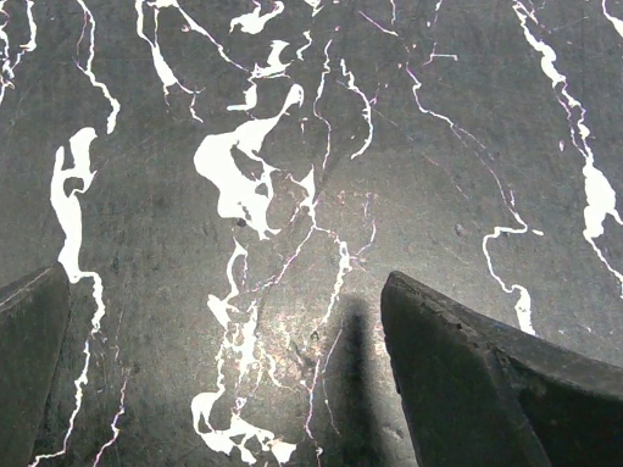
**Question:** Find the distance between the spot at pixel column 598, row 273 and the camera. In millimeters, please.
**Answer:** 188 millimeters

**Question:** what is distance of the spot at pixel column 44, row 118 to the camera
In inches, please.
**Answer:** 6.4 inches

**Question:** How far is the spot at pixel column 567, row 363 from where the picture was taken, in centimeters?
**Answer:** 9.3 centimeters

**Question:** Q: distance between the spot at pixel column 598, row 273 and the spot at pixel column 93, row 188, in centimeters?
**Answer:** 16.6 centimeters

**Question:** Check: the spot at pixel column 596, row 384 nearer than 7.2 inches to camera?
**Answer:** yes

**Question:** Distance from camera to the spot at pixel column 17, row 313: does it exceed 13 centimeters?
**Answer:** no

